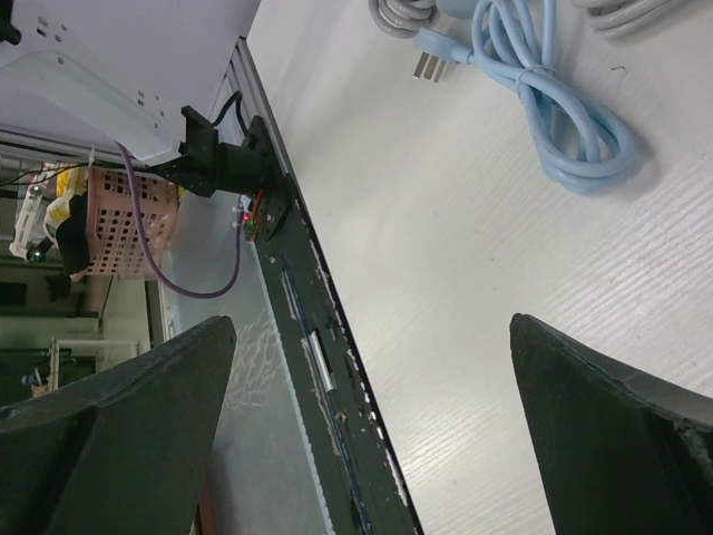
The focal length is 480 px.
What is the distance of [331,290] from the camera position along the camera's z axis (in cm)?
50.4

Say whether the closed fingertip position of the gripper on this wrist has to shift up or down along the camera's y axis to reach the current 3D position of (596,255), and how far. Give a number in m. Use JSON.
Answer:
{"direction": "up", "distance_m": 0.024}

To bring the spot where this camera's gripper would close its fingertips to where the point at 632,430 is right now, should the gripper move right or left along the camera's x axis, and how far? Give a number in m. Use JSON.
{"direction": "right", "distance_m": 0.041}

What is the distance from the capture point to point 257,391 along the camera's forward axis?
624 mm

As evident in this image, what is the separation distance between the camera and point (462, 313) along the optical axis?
349mm

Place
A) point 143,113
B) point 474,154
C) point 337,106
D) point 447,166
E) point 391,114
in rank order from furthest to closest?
point 337,106
point 143,113
point 391,114
point 447,166
point 474,154

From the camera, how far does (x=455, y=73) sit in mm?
380

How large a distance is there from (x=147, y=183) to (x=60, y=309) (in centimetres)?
535.0

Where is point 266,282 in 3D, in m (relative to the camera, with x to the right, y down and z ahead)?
(-0.115, 0.019, 0.627)

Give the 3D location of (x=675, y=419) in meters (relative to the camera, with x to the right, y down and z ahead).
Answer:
(0.047, 0.022, 0.069)

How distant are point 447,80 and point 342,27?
210mm

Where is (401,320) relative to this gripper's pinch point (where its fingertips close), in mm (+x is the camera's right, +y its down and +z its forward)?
(35, 27, 257)

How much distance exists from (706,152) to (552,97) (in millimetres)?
86

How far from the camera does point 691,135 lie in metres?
0.234

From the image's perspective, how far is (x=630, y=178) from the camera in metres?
0.258

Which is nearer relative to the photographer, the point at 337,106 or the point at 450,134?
the point at 450,134

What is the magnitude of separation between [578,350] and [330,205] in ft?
1.412

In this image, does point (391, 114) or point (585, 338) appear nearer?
point (585, 338)

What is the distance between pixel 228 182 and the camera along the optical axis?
0.617 m

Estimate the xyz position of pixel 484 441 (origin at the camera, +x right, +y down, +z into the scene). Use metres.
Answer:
(0.087, 0.119, 0.323)

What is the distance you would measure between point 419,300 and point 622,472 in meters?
0.310

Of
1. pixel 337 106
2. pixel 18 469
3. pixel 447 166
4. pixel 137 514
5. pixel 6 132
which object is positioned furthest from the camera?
pixel 6 132

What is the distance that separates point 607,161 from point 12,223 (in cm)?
106.5

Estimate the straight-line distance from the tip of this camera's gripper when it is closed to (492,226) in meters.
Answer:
0.212

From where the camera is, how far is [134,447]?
90 millimetres

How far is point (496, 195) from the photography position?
334 mm

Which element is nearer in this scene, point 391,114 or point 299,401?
point 391,114
